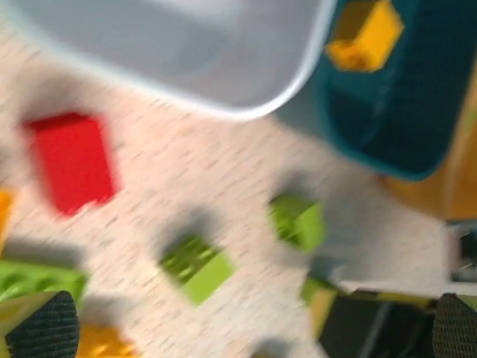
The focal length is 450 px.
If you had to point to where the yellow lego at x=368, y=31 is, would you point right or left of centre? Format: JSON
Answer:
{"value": "right"}
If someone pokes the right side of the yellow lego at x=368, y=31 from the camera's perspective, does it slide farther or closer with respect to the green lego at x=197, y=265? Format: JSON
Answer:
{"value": "closer"}
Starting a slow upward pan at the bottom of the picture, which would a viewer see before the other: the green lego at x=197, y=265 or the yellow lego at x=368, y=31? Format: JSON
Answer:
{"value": "the green lego"}
